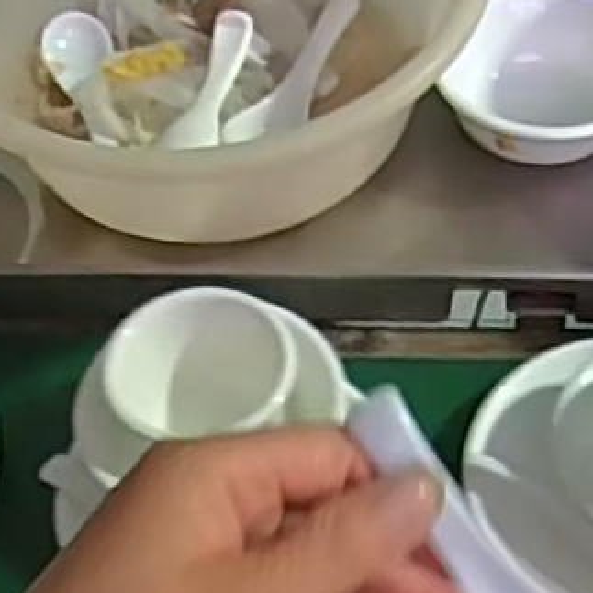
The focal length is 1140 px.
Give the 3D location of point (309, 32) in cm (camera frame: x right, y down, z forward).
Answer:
(0.7, -13.7, 60.8)

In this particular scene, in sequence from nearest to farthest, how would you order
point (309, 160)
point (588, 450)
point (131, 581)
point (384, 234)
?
point (131, 581), point (588, 450), point (309, 160), point (384, 234)

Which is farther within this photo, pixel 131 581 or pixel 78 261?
pixel 78 261

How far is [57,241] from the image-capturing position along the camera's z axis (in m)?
0.577

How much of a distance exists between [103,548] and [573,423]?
0.924 ft

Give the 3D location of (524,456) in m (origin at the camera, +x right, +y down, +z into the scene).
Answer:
(0.097, 0.068, 0.485)

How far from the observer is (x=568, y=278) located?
1.784 feet

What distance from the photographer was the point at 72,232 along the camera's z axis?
580 millimetres

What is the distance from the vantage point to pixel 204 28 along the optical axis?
62.6 centimetres

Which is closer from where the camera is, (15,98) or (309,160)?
(309,160)

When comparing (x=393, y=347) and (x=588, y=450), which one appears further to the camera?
(x=393, y=347)

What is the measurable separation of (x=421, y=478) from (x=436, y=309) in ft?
0.995

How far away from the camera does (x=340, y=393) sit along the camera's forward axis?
0.487 m

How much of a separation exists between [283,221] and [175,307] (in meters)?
0.096

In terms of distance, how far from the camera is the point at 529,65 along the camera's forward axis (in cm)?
59.6

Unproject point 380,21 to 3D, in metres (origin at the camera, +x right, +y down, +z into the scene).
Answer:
(0.045, -0.147, 0.625)

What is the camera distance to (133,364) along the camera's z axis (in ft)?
1.567

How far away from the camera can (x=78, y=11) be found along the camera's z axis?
624mm

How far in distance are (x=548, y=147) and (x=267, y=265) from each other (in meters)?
0.147

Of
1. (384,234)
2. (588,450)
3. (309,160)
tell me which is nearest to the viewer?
(588,450)

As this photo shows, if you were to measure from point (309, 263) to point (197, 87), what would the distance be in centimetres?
11.4

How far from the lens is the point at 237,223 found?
22.17 inches

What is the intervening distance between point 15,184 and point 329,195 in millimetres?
169
